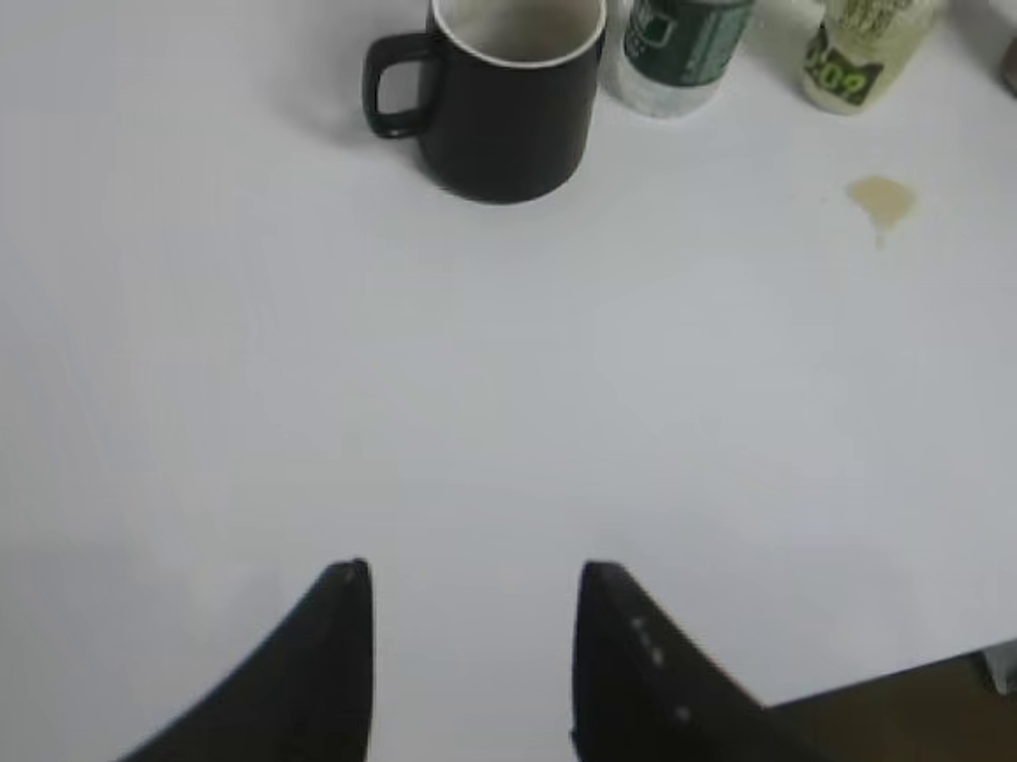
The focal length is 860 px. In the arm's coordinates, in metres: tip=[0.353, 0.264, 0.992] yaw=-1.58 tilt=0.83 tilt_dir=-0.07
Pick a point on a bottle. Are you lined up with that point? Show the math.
Bottle: pixel (674, 51)
Where the gripper would land if lowered vertically: (417, 748)
Offset right in the picture: about 0.120 m
Offset up in the picture: about 0.330 m
Picture right, in the arm's axes = (cos(yaw), sin(yaw)) = (cos(-1.58), sin(-1.58)) = (-0.009, -1.000)
Picture up, in the arm's axes = (-sin(yaw), cos(yaw)) = (1.000, -0.009)
Move = offset right * picture right + offset up * picture up = 0.120 * (-0.009, -1.000) + 0.330 * (1.000, -0.009) = (0.329, -0.123) m
New position = tip + move = (0.353, 0.264) + (0.329, -0.123) = (0.682, 0.141) m
Distance to move = sqrt(0.329^2 + (-0.123)^2) = 0.351 m
Lined up (within 0.02 m)? 0.351 >= 0.02, so no
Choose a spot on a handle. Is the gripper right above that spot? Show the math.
Handle: pixel (389, 51)
Where the gripper would land if lowered vertically: (417, 748)
Offset right in the picture: about -0.024 m
Offset up in the picture: about 0.292 m
Picture right, in the arm's axes = (cos(yaw), sin(yaw)) = (cos(-1.58), sin(-1.58)) = (-0.009, -1.000)
Picture up, in the arm's axes = (-sin(yaw), cos(yaw)) = (1.000, -0.009)
Move = offset right * picture right + offset up * picture up = -0.024 * (-0.009, -1.000) + 0.292 * (1.000, -0.009) = (0.292, 0.021) m
New position = tip + move = (0.353, 0.264) + (0.292, 0.021) = (0.645, 0.285) m
Distance to move = sqrt(0.292^2 + 0.021^2) = 0.293 m
Lined up (within 0.02 m)? 0.293 >= 0.02, so no
